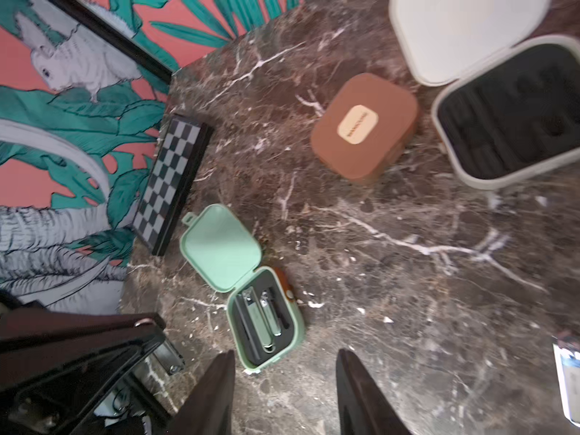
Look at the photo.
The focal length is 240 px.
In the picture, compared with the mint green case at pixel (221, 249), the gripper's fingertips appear lower.
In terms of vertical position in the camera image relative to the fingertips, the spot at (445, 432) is further down.
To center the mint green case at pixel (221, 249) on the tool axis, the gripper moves 9.3 cm to the left and 10.8 cm down.
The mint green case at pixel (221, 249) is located 28.5 cm from the end effector's fingertips.
